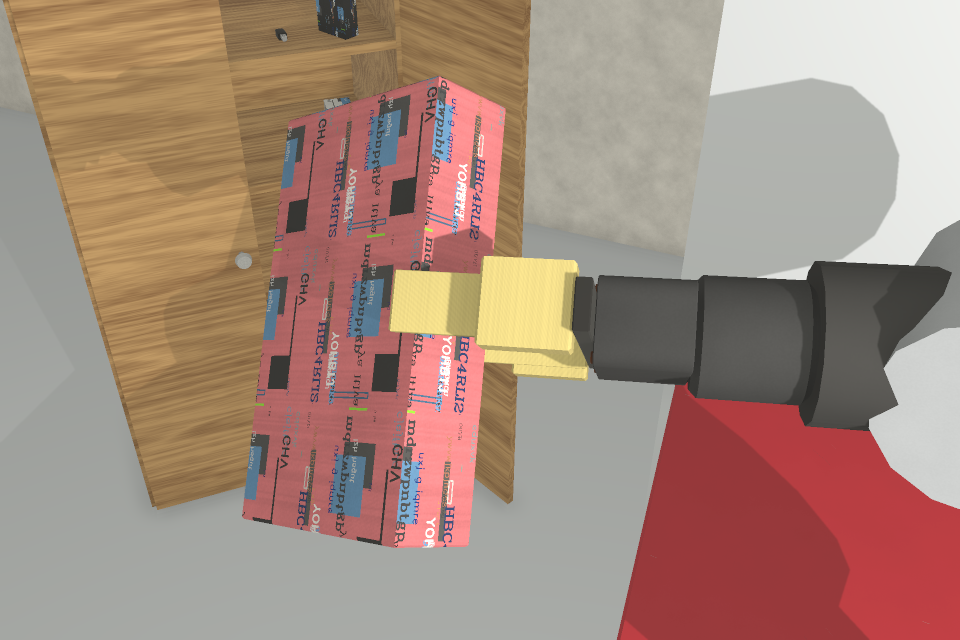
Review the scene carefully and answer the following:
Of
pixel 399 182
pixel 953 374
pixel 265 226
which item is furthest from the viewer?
pixel 265 226

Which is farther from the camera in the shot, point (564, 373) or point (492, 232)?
point (564, 373)

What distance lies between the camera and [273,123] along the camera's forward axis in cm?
173.5

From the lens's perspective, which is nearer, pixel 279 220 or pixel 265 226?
pixel 279 220

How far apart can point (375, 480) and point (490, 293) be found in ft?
0.266

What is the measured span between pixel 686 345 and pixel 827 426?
2.68 inches

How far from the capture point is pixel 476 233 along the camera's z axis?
14.49 inches

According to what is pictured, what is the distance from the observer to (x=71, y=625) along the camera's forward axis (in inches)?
64.19

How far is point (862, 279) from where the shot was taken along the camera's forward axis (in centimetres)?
34.0

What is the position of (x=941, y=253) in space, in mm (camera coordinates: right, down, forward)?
(175, -25, 361)

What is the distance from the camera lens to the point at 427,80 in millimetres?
360

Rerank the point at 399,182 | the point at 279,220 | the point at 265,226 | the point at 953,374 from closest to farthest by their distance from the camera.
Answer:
the point at 953,374 < the point at 399,182 < the point at 279,220 < the point at 265,226

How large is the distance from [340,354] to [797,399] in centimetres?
17.3

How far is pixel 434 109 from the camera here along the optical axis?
355 mm

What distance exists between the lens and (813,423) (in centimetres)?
35.2

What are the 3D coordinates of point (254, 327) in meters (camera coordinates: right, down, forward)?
(-0.399, 0.013, 1.683)

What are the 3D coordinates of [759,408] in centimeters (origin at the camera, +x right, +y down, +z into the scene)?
(19.8, 6.3, 67.6)

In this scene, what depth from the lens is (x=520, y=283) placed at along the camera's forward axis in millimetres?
324

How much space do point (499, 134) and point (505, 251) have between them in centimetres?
114.3

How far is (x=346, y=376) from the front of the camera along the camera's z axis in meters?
0.365

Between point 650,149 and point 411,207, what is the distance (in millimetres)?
2159

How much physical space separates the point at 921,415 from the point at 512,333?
0.475 ft

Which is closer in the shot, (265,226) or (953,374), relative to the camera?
(953,374)
